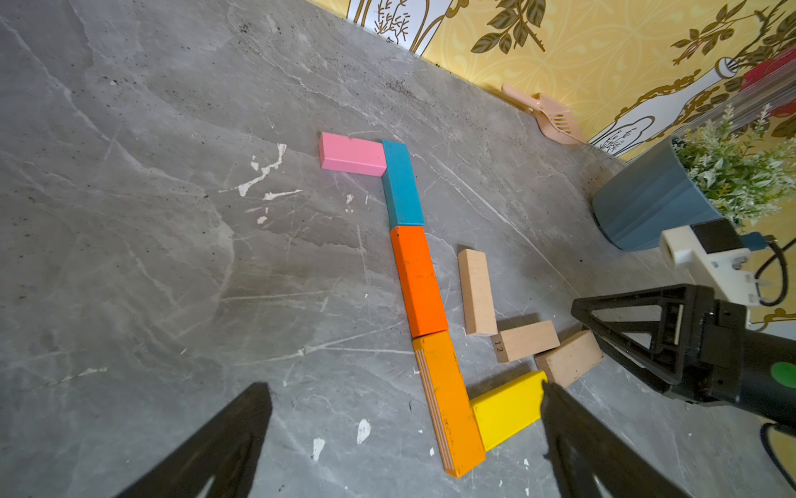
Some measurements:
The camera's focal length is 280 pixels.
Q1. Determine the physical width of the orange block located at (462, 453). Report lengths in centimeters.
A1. 3

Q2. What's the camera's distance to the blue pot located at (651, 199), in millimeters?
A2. 373

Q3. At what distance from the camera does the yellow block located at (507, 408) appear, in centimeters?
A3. 22

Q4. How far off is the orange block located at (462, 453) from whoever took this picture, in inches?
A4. 8

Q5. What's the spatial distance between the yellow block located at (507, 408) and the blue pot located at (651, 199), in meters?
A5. 0.34

